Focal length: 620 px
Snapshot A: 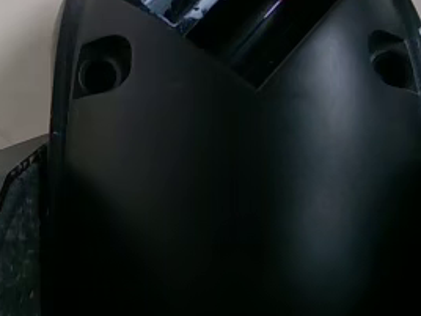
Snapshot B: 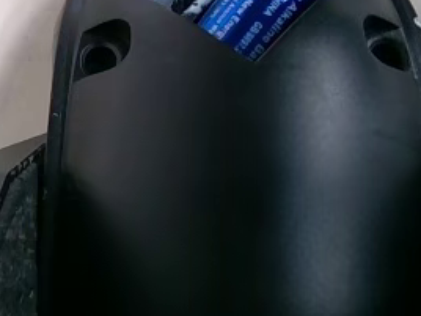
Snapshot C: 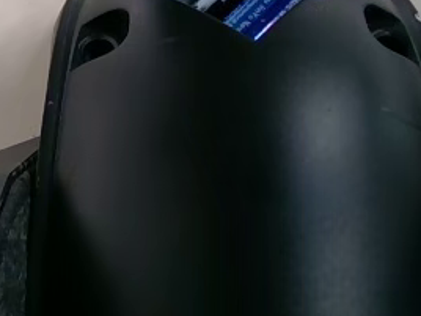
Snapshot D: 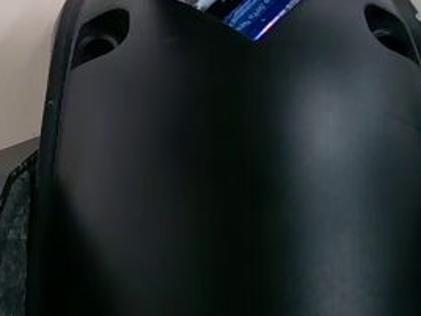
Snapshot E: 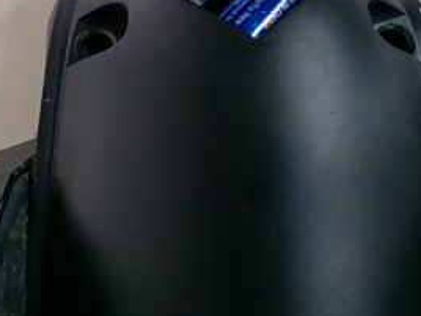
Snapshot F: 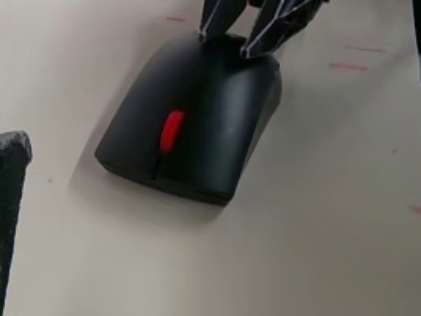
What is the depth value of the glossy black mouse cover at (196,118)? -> around 0.249 m
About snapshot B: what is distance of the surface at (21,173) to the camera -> around 0.079 m
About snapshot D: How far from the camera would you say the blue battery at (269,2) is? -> around 0.095 m
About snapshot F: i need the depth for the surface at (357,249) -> around 0.238 m
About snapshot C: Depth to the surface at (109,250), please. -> around 0.074 m
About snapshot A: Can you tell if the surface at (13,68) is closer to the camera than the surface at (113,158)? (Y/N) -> N
